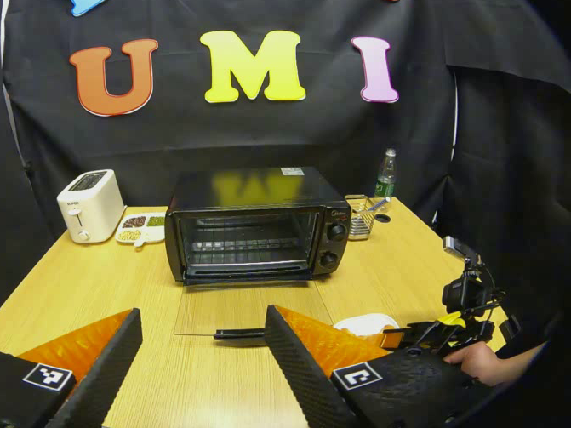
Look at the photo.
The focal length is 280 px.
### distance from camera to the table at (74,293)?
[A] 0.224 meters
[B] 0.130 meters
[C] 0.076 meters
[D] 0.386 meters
[D]

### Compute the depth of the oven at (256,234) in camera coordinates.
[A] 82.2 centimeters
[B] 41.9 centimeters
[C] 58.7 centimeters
[C]

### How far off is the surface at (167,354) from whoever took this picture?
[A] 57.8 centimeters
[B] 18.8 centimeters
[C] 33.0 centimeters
[C]

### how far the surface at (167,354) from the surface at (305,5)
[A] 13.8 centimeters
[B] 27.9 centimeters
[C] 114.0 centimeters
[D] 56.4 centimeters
[C]

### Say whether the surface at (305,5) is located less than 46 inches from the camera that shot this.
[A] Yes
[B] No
[A]

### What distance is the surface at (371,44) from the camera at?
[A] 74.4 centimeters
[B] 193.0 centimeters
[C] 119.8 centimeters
[A]

